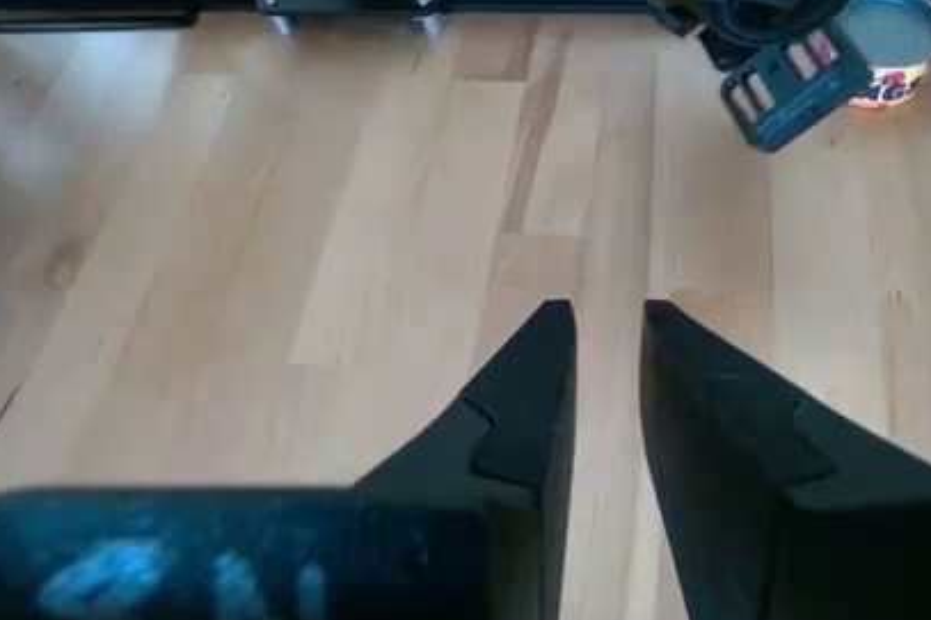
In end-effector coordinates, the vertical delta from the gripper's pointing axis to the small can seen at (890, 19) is 1.7 cm up.
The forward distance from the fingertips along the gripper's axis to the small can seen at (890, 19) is 31.6 cm.
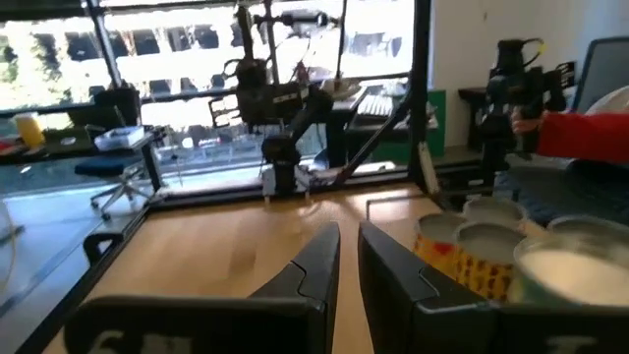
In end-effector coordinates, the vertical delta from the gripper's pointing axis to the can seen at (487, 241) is 8.7 cm down.
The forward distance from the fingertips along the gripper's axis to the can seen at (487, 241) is 14.2 cm.
